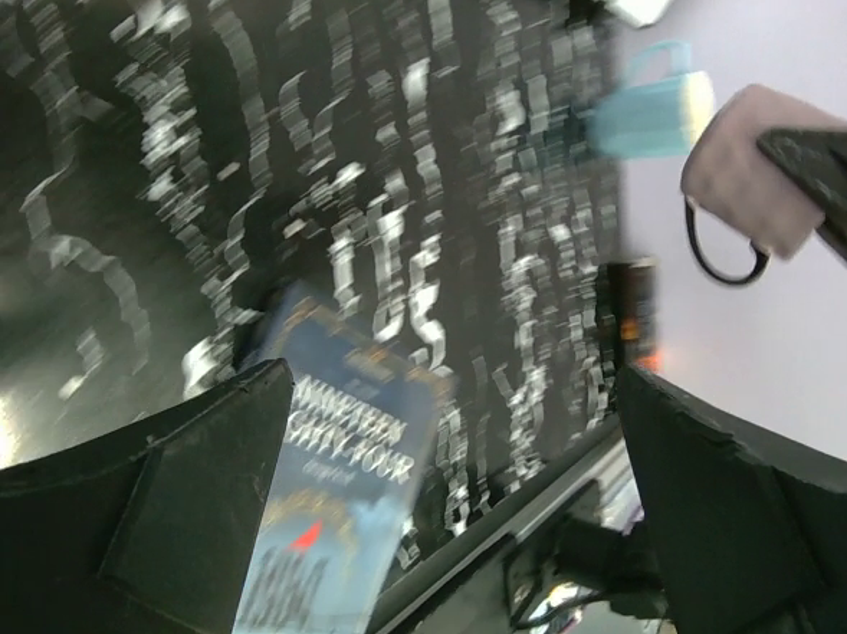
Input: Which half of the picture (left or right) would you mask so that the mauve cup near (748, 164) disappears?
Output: right
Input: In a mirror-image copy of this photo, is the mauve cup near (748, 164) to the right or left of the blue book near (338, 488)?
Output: left
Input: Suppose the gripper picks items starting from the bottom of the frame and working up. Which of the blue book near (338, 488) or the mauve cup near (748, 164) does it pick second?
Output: the mauve cup
